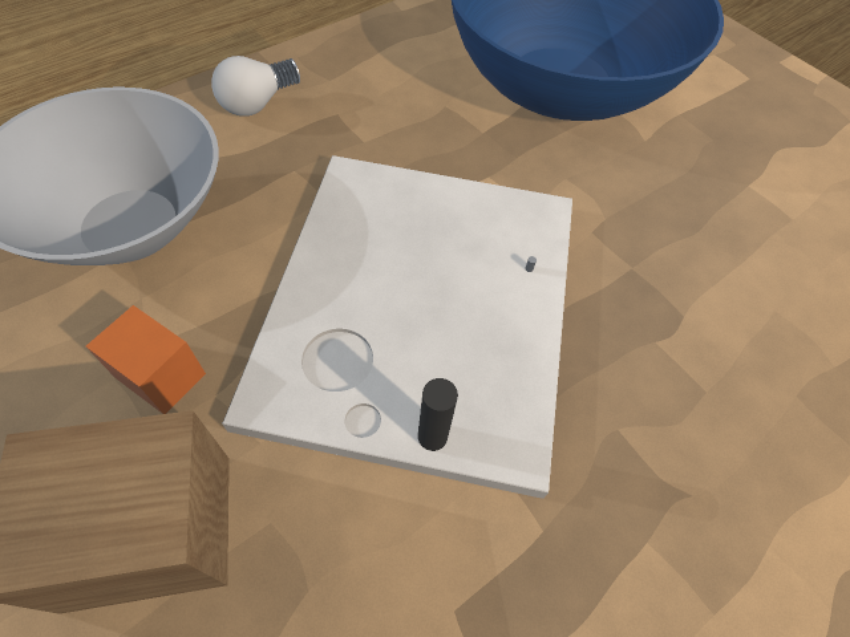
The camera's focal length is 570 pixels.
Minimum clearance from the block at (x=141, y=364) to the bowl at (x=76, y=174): 25 mm
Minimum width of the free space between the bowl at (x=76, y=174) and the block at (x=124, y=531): 87 mm
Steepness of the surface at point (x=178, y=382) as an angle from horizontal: 90 degrees
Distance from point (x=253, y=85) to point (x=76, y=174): 119 mm
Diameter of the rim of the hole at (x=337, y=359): 36 mm
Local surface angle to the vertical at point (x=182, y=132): 33 degrees
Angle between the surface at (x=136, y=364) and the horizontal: 0 degrees
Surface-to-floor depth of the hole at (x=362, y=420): 3 mm
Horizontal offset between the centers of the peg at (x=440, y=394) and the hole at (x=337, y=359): 62 mm
